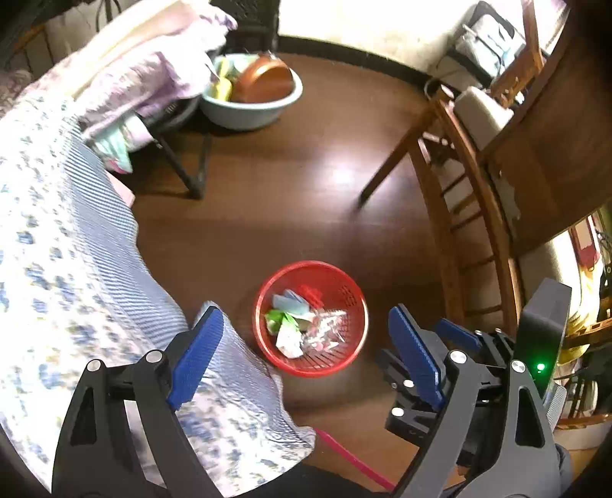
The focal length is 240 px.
1. what is distance of the point at (419, 210) to the camera
Use millimeters. No need to be exact.
792 mm
2. Need depth of the point at (157, 167) from the camera. Use millimeters. No need to be exact.
619 mm
3. How far does the camera sit from the point at (449, 358) in millimeters? No need to be exact.
66 mm
